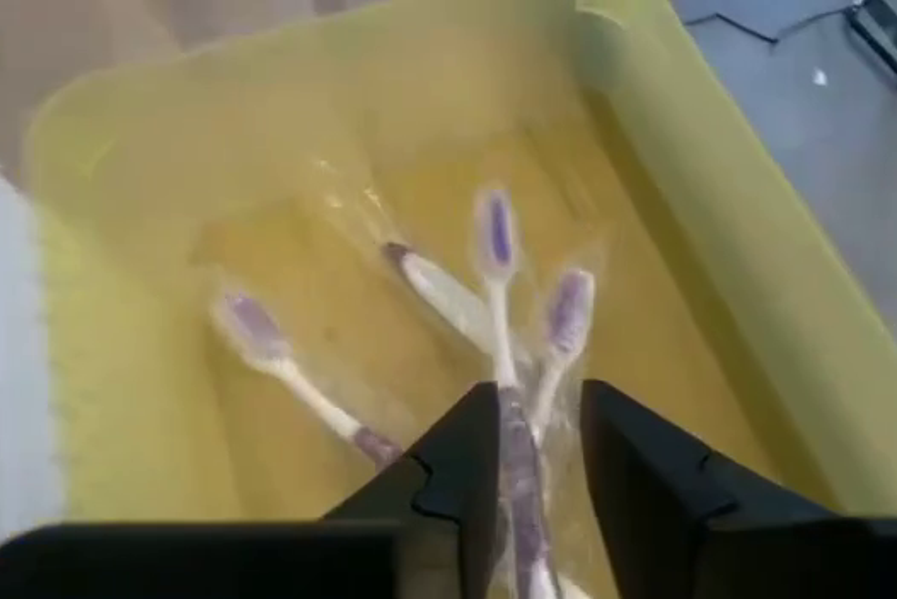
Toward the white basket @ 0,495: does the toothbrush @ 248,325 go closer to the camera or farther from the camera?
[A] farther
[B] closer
B
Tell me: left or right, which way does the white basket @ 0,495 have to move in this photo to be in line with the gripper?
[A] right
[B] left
A
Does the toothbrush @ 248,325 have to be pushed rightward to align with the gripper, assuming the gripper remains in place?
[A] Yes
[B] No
A
